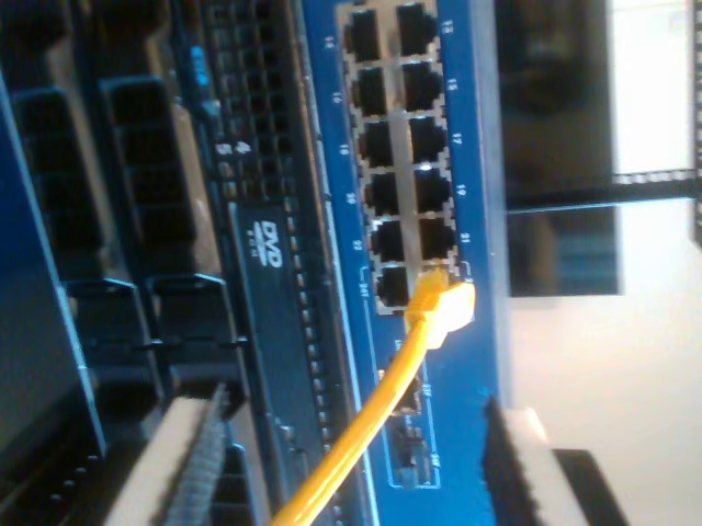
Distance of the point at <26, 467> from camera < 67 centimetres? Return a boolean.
true
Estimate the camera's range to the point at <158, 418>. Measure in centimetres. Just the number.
21.1
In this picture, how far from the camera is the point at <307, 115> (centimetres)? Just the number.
17.7
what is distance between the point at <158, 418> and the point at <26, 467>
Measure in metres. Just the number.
0.210
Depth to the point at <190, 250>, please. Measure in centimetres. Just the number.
18.8
